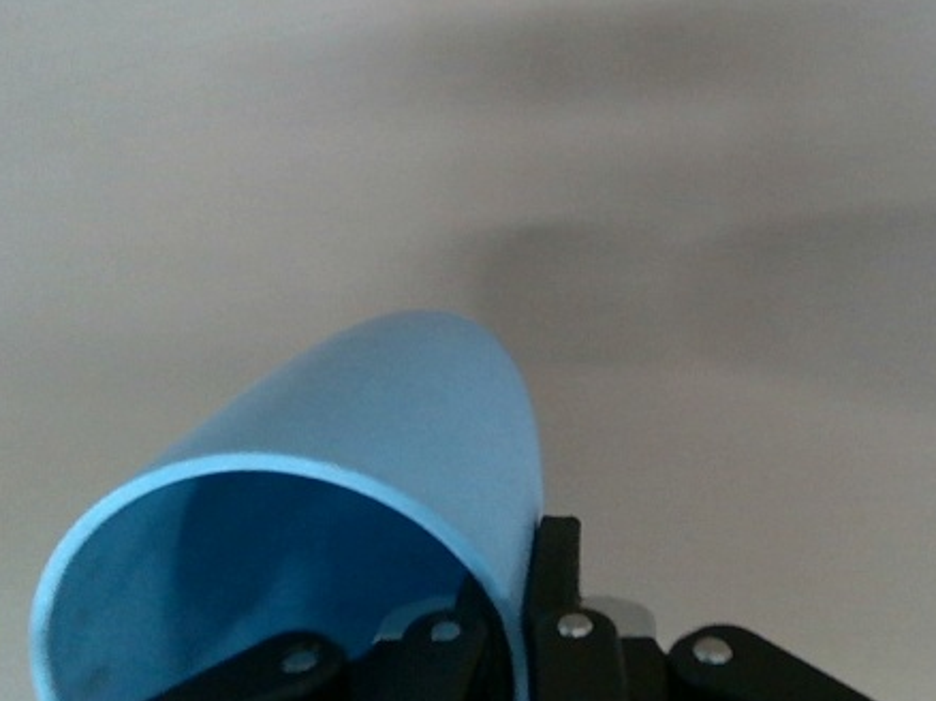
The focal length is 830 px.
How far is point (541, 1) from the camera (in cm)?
28.1
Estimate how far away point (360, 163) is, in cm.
32.4
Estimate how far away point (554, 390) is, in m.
0.333
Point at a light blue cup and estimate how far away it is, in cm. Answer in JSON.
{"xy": [334, 507], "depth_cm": 20.7}
